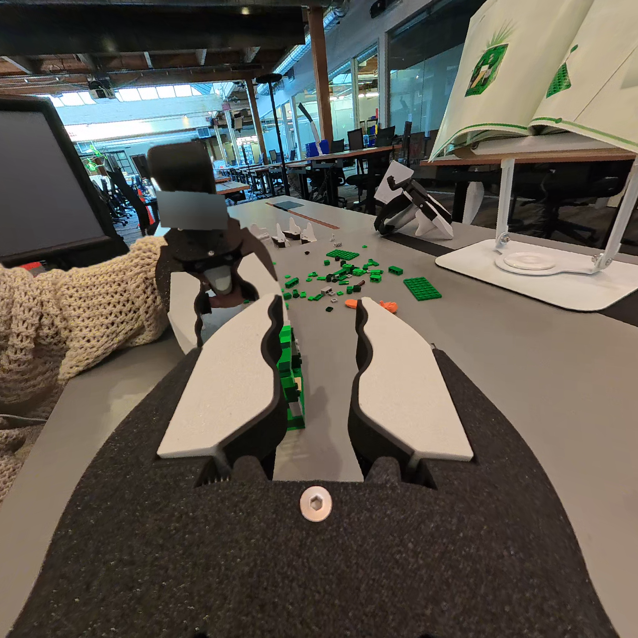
The estimated depth of the point at [299, 489] from the camera is 5.2 centimeters.
Between the point at [461, 573] and the point at [620, 403], the distance is 26.3 centimeters.
Relative to the camera, the point at [620, 403] sits at a depth of 20.3 centimeters.
Between the point at [365, 319] and the point at [54, 243], the one closer to the camera is the point at [365, 319].
Relative to the camera, the point at [127, 260] is deeper than the point at [397, 377] by 25.0 centimeters.
The point at [461, 573] appears at a camera distance of 4.2 centimeters.
distance from the point at [54, 243] to the point at [397, 377] is roughly 86.5 centimeters
Taking depth into account, the point at [365, 319] and the point at [127, 260] are 34.8 centimeters apart.
